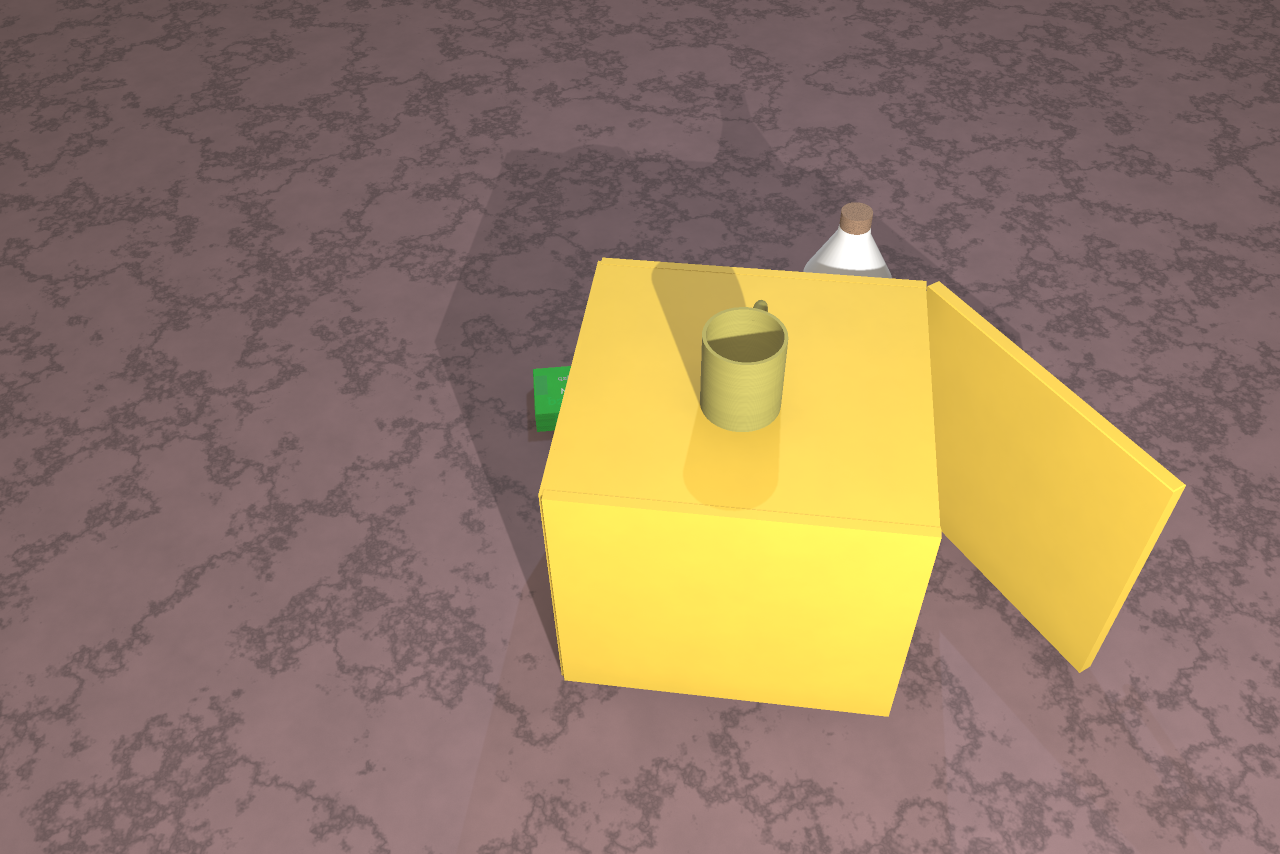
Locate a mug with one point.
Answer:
(743,384)

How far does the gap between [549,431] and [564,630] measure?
1.118ft

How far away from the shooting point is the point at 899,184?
1.617m

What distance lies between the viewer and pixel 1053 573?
1.041 meters

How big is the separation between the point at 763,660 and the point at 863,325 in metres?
0.313

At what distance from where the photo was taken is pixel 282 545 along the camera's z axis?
118.8 cm

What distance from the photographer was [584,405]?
3.089 ft

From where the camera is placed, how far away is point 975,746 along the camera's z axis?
101.9 cm

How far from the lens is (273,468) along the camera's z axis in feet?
4.144

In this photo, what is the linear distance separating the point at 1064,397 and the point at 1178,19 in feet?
4.390

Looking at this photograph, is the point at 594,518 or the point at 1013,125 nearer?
the point at 594,518

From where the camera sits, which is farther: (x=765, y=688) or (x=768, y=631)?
(x=765, y=688)

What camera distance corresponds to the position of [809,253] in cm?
151.2

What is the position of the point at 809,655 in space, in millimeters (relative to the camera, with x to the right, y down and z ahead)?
(149, 201, 983)

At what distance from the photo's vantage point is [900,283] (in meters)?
1.043

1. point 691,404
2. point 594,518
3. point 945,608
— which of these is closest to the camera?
point 594,518

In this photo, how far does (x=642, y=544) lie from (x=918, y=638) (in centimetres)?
35.6

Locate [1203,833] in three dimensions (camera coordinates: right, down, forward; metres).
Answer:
(0.485, 0.350, 0.960)
